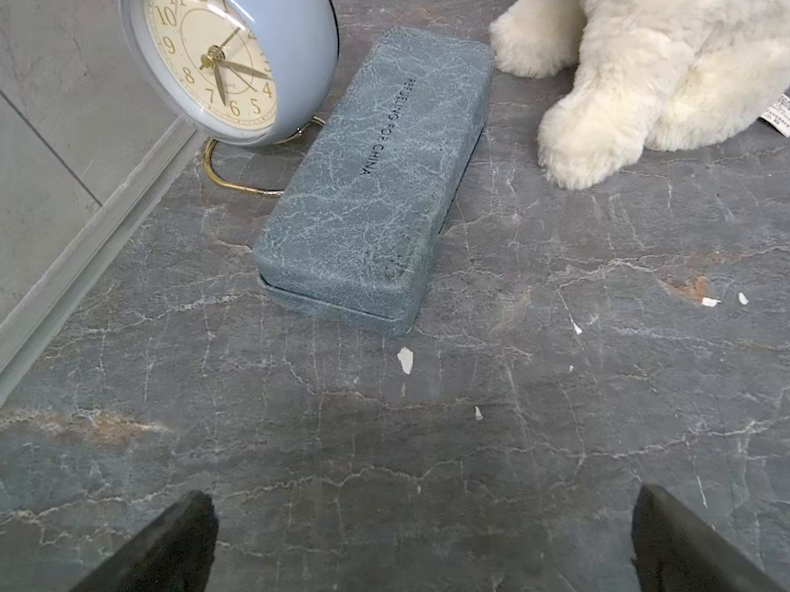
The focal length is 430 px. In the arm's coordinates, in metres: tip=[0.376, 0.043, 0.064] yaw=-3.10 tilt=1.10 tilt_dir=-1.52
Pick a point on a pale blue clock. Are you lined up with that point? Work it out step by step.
Pale blue clock: pixel (221, 33)
Going straight down, the gripper lands at: (426, 548)
Error right in the picture ≈ -0.085 m
Error up in the picture ≈ 0.176 m
Picture right, in the arm's axes = (cos(yaw), sin(yaw)) = (cos(-3.10), sin(-3.10)) = (-0.999, -0.042)
Picture up, in the arm's axes = (-sin(yaw), cos(yaw)) = (0.042, -0.999)
Move = error right · picture right + error up · picture up = -0.085 · (-0.999, -0.042) + 0.176 · (0.042, -0.999) = (0.092, -0.172) m
Target = tip + move = (0.376, 0.043) + (0.092, -0.172) = (0.468, -0.129) m
Length of the move = √(0.092² + (-0.172)²) = 0.195 m
Lined up (within 0.02 m)? 0.195 ≥ 0.02, so no
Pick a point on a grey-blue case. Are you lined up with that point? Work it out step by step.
Grey-blue case: pixel (373, 177)
Going straight down, the gripper lands at: (426, 548)
Error right in the picture ≈ -0.020 m
Error up in the picture ≈ 0.125 m
Picture right, in the arm's axes = (cos(yaw), sin(yaw)) = (cos(-3.10), sin(-3.10)) = (-0.999, -0.042)
Picture up, in the arm's axes = (-sin(yaw), cos(yaw)) = (0.042, -0.999)
Move = error right · picture right + error up · picture up = -0.020 · (-0.999, -0.042) + 0.125 · (0.042, -0.999) = (0.025, -0.124) m
Target = tip + move = (0.376, 0.043) + (0.025, -0.124) = (0.401, -0.081) m
Length of the move = √(0.025² + (-0.124)²) = 0.126 m
Lined up (within 0.02 m)? 0.126 ≥ 0.02, so no
